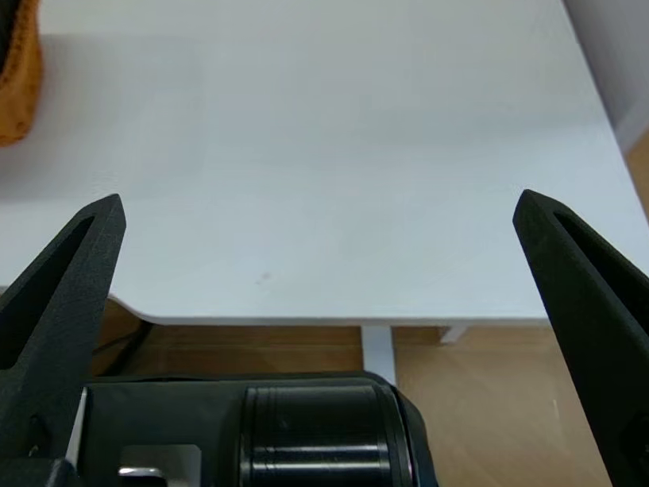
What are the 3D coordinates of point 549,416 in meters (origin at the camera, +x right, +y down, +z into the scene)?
(0.444, 0.345, 1.082)

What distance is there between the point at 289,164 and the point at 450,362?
765 millimetres

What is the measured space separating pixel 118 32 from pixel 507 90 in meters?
0.45

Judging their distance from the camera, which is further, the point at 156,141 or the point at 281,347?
the point at 281,347

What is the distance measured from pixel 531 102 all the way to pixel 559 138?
0.05 metres

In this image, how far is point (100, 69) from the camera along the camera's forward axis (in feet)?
1.83

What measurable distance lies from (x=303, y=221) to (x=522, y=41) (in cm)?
33.2

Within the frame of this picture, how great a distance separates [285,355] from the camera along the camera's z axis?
3.644ft

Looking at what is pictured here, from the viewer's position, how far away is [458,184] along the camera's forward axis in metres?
0.49

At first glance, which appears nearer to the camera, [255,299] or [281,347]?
[255,299]

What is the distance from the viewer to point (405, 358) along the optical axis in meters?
1.12

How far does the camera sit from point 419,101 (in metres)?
0.54

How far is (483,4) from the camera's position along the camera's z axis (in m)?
0.61

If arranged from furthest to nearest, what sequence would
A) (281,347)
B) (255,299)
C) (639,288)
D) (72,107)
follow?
(281,347), (72,107), (255,299), (639,288)

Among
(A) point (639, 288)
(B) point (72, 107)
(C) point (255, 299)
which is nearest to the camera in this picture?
(A) point (639, 288)

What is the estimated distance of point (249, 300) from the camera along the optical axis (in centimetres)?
43.2

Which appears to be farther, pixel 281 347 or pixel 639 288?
pixel 281 347

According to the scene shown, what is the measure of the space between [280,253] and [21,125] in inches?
11.72

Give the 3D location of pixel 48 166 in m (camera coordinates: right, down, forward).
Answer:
(-0.281, -0.078, 0.492)

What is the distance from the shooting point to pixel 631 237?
1.542 feet

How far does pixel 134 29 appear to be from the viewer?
0.59 metres

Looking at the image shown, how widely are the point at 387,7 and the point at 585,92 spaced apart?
23.7 centimetres

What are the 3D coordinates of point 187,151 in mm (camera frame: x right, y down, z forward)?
(-140, -93, 505)
